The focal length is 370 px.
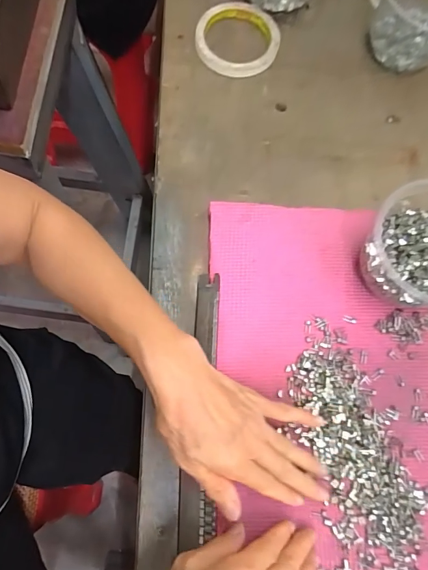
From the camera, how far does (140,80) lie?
120.3 centimetres

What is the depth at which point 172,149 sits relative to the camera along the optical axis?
44.0cm

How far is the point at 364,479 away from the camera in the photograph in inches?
12.88

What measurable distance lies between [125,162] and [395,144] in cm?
59.6

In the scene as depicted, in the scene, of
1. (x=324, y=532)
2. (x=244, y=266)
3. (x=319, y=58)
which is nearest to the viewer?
(x=324, y=532)

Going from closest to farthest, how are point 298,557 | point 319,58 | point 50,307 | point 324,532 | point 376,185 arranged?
1. point 298,557
2. point 324,532
3. point 376,185
4. point 319,58
5. point 50,307

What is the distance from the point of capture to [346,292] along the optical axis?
1.321 feet

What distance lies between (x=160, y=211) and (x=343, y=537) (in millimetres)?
360

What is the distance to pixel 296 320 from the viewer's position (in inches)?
14.96

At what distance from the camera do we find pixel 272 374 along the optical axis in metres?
0.353

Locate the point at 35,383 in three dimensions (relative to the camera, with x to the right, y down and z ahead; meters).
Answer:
(-0.248, 0.138, 0.456)

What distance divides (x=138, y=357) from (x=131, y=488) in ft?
2.602

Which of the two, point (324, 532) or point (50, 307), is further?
point (50, 307)

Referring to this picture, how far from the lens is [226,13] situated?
513 mm

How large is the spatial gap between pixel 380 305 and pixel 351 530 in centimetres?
21.4

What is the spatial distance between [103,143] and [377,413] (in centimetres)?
78.9

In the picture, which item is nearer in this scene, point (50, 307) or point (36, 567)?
point (36, 567)

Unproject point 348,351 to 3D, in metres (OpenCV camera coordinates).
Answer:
(0.124, 0.070, 0.377)

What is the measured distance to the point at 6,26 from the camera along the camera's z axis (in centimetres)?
55.7

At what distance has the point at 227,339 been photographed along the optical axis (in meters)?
0.360

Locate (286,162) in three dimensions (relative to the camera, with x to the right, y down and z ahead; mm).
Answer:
(72, -126, 459)

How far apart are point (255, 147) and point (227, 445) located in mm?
333

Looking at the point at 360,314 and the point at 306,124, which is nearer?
the point at 360,314
